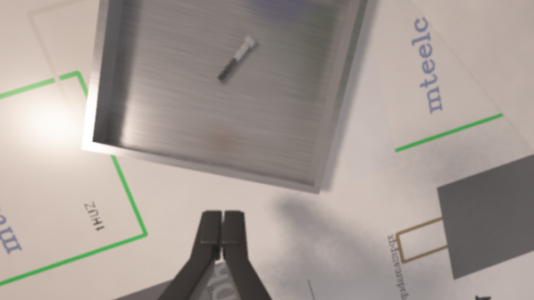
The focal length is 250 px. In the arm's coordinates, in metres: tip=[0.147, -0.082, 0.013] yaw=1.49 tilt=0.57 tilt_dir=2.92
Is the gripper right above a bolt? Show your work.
Bolt: pixel (236, 58)
Spot straight below the gripper: (223, 193)
Gap right in the image ≈ 0.009 m
Gap up in the image ≈ 0.097 m
Image right, in the arm's axes = (cos(yaw), sin(yaw)) = (cos(1.49), sin(1.49)) = (0.081, 0.997)
Image up, in the arm's axes = (-sin(yaw), cos(yaw)) = (-0.997, 0.081)
Move = gap right × image right + gap up × image up = 0.009 × (0.081, 0.997) + 0.097 × (-0.997, 0.081) = (-0.096, 0.017) m
Goal = tip + move = (0.147, -0.082) + (-0.096, 0.017) = (0.051, -0.065) m
Length of the move = √((-0.096)² + 0.017²) = 0.097 m
Lined up (within 0.02 m)? 0.097 ≥ 0.02, so no
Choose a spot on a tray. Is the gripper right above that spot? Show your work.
Tray: pixel (193, 42)
Spot straight below the gripper: (223, 193)
Gap right in the image ≈ -0.020 m
Gap up in the image ≈ 0.109 m
Image right, in the arm's axes = (cos(yaw), sin(yaw)) = (cos(1.49), sin(1.49)) = (0.081, 0.997)
Image up, in the arm's axes = (-sin(yaw), cos(yaw)) = (-0.997, 0.081)
Move = gap right × image right + gap up × image up = -0.020 × (0.081, 0.997) + 0.109 × (-0.997, 0.081) = (-0.110, -0.011) m
Goal = tip + move = (0.147, -0.082) + (-0.110, -0.011) = (0.037, -0.093) m
Length of the move = √((-0.110)² + (-0.011)²) = 0.111 m
Lined up (within 0.02 m)? 0.111 ≥ 0.02, so no
